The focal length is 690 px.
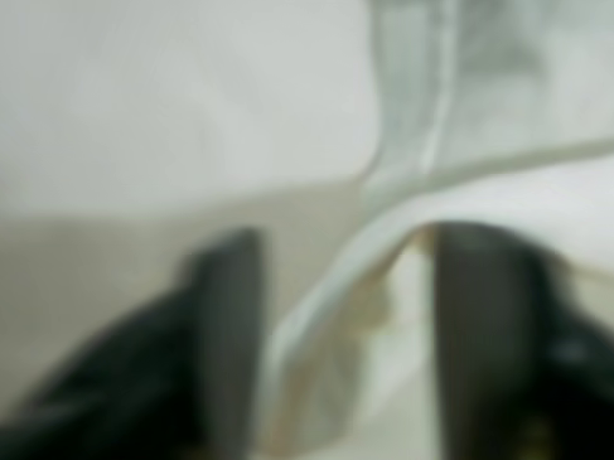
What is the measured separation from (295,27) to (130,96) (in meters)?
0.061

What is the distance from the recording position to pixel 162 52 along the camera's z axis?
0.217 metres

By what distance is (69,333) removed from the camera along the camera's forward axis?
25.4 cm

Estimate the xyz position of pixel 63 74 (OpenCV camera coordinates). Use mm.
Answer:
(-78, -49, 239)

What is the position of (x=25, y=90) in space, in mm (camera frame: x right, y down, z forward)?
(-94, -46, 249)

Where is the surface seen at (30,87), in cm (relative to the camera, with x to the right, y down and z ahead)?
(-9.2, -4.7, 24.7)

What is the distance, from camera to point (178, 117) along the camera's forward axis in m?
0.217

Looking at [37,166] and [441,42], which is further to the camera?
[37,166]

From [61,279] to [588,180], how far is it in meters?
0.181

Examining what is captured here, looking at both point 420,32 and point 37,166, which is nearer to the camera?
point 420,32

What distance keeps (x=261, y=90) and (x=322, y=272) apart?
5.5cm

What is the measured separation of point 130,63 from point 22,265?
91 millimetres

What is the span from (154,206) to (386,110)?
0.273 ft

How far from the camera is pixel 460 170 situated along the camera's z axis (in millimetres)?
182

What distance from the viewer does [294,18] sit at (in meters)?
0.195

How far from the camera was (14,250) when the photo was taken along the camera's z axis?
0.264m

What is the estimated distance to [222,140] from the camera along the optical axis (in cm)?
21.1

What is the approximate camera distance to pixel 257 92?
8.00 inches

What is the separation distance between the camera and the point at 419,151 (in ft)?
0.609

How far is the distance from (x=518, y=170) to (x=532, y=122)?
12mm
